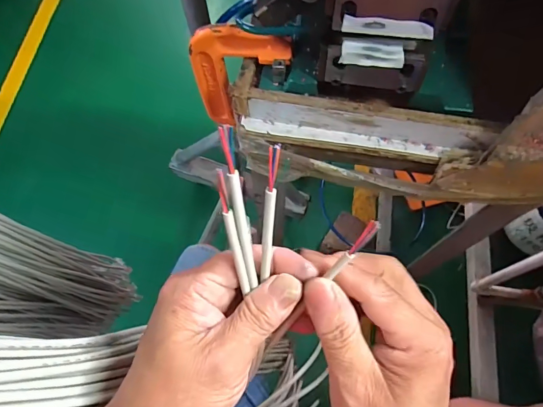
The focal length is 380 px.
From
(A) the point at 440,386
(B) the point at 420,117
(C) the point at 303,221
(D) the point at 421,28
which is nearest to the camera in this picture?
(A) the point at 440,386

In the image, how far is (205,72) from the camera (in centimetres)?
36.5

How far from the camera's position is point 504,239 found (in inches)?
38.62

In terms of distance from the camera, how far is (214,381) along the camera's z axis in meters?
0.195

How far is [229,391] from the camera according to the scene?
0.199 meters

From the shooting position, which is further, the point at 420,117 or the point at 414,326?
the point at 420,117

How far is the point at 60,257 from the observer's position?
519mm

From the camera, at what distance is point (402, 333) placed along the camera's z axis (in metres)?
0.205

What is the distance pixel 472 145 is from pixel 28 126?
1.389 m

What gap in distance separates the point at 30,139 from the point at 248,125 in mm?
1230

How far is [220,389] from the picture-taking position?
19.6 cm

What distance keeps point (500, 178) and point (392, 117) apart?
0.106m

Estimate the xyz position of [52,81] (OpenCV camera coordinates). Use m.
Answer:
(-0.759, -0.423, 1.332)

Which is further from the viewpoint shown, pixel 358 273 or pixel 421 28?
pixel 421 28

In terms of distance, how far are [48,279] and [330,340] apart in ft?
1.457

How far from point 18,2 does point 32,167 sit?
62.7 centimetres

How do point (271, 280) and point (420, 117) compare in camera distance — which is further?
point (420, 117)

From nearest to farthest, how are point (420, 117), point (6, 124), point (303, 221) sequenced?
point (420, 117), point (303, 221), point (6, 124)

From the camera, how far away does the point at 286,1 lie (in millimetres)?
283

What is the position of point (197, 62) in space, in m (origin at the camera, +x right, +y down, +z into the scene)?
(-0.068, -0.129, 0.351)

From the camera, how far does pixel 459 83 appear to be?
0.322 m

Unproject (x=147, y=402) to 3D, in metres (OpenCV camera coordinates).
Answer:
(-0.062, 0.101, 0.194)

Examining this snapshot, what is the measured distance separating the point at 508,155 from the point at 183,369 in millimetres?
276
